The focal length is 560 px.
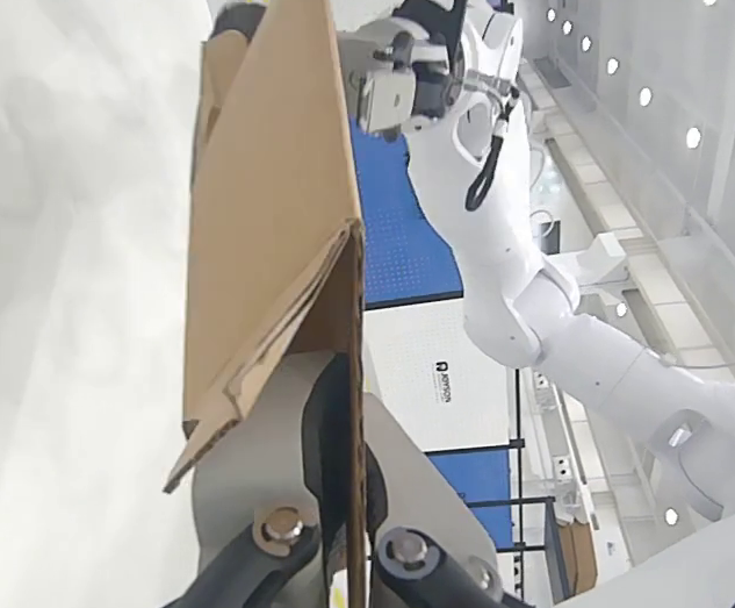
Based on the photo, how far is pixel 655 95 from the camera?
638.6cm

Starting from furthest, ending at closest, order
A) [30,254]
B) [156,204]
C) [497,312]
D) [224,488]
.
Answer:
[497,312] > [156,204] > [30,254] > [224,488]

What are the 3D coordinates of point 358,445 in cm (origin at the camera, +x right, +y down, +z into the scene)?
(-0.2, 2.7, 10.5)

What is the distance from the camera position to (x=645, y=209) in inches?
253.55

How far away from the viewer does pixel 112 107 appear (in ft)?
1.276

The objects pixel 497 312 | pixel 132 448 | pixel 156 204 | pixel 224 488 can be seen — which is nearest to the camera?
pixel 224 488

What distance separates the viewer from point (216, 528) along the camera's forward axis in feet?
0.297

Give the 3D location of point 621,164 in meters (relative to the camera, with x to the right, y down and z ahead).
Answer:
(2.926, -1.587, 6.755)

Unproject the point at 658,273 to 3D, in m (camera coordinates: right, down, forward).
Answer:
(3.123, -0.321, 6.111)

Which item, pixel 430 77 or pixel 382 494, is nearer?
pixel 382 494

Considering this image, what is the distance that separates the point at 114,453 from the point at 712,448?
21.10 inches

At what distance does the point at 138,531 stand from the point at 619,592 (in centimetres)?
39.1

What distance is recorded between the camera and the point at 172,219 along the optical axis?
17.92 inches

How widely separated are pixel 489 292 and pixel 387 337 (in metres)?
3.253

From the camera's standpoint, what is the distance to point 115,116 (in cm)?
39.2

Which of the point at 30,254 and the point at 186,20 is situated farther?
the point at 186,20

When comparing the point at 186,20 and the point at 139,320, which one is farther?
the point at 186,20

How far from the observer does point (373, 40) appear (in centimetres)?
30.2

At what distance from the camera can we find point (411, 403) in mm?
3958

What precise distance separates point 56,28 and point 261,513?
0.358 metres

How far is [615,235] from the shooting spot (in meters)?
6.407

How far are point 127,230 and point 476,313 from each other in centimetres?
30.7

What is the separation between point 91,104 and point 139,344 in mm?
154
